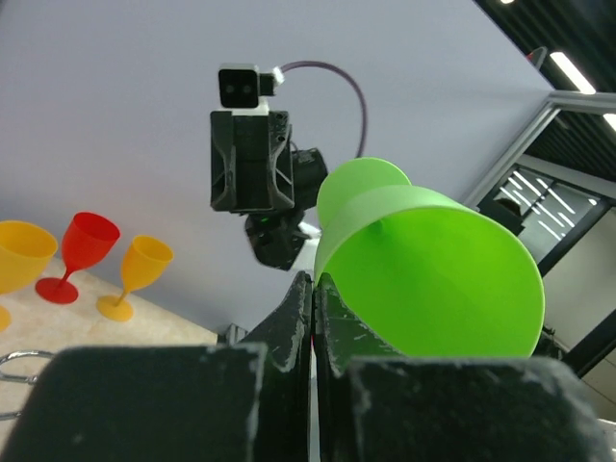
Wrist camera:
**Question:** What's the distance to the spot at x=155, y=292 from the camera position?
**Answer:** 90.4 centimeters

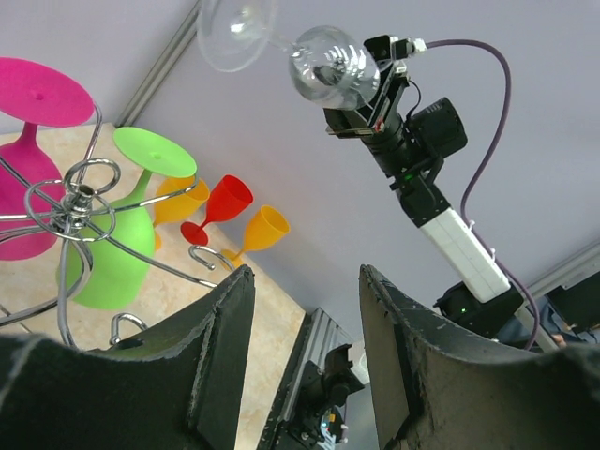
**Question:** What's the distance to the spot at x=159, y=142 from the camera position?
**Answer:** 34.4 centimeters

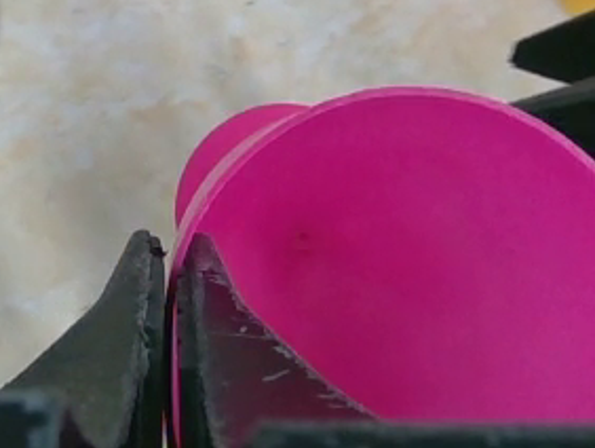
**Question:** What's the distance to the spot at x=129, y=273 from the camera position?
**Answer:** 12.0 centimeters

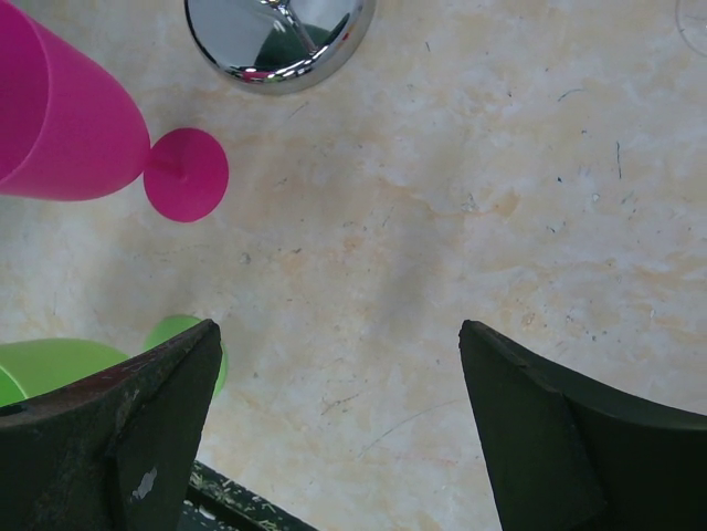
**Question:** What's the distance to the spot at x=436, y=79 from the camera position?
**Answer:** 30.8 centimeters

